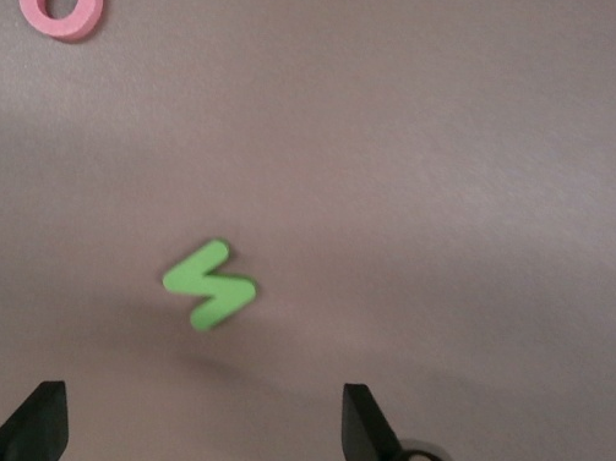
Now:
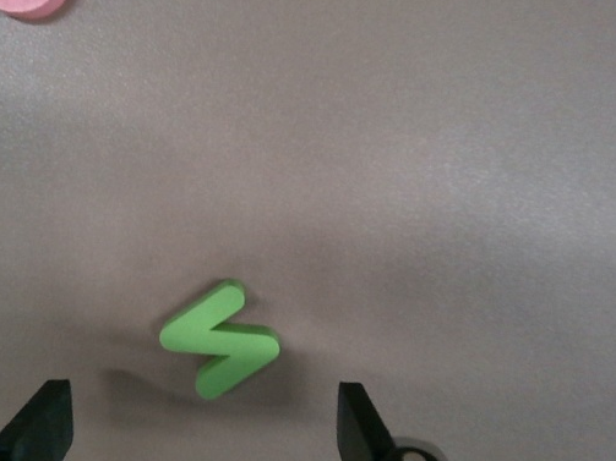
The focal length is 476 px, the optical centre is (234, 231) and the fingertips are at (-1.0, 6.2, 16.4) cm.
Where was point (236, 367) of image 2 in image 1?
[221, 305]
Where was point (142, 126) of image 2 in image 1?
[151, 120]
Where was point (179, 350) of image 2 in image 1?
[177, 290]
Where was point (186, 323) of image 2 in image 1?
[183, 270]
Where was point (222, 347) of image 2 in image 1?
[210, 288]
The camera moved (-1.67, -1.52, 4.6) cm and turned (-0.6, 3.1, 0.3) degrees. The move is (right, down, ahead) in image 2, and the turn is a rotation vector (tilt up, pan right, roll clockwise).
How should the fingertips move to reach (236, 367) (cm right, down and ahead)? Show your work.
In image 1: (221, 305)
Lens distortion: small
Without the rotation = (221, 305) rotated by (0.6, -3.1, -0.3) degrees = (196, 300)
Shift in y = 300 - 367 = -67 px
Pixels from centre = 300 - 231 = 69 px
Depth = (focal length * move down - pixels from centre * move ahead) / shift = (476 * (-1.52) - 69 * 4.6) / (-67) = (-723.52 - 317.4) / (-67) = -1040.92 / (-67) = 15.5 cm
Right of the camera = (x - centre x) * depth / focal length = (236 - 234) * 15.5 / 476 = 0.1 cm
Down from the camera = (y - centre y) * depth / focal length = (367 - 231) * 15.5 / 476 = 4.4 cm
Offset = (right, down, depth) - fingertips = (0.1, 4.4, 15.5) - (-1.0, 6.2, 16.4) = (1.1, -1.8, -0.9) cm
Between the fingers? no
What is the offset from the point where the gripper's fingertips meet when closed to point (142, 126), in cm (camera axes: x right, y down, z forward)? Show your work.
In image 1: (151, 120)
Lens distortion: small
Without the rotation = (151, 120) rotated by (0.6, -3.1, -0.3) degrees = (123, 114)
Shift in x = 123 - 142 = -19 px
Pixels from centre = 123 - 234 = -111 px
Depth = (focal length * move right - pixels from centre * move ahead) / shift = (476 * (-1.67) - (-111) * 4.6) / (-19) = (-794.92 - (-510.6)) / (-19) = -284.32 / (-19) = 15.0 cm
Right of the camera = (x - centre x) * depth / focal length = (142 - 234) * 15.0 / 476 = -2.9 cm
Down from the camera = (y - centre y) * depth / focal length = (126 - 231) * 15.0 / 476 = -3.3 cm
Offset = (right, down, depth) - fingertips = (-2.9, -3.3, 15.0) - (-1.0, 6.2, 16.4) = (-1.9, -9.5, -1.4) cm
Between the fingers? no
